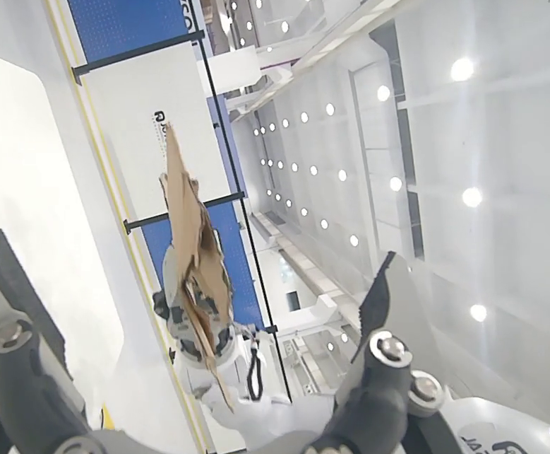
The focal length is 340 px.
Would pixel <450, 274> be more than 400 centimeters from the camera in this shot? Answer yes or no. yes
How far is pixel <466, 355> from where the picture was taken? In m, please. 5.381
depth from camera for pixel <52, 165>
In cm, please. 55.2
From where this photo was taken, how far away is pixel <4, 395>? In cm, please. 5.9
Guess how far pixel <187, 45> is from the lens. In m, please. 2.793
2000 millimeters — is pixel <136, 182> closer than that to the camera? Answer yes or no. no
